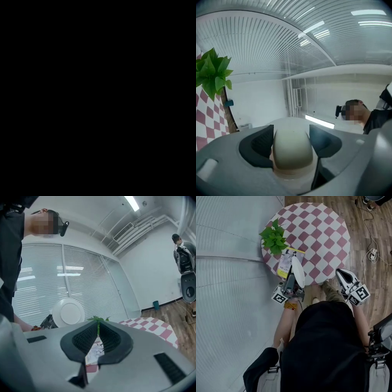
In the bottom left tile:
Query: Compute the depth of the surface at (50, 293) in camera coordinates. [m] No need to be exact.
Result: 0.57 m
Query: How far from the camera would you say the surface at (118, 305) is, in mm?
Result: 1198 mm
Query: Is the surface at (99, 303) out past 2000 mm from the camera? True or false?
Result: False
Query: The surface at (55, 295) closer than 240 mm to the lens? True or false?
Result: False
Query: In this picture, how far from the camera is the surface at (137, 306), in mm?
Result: 1885 mm
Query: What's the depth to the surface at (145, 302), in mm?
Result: 1863 mm
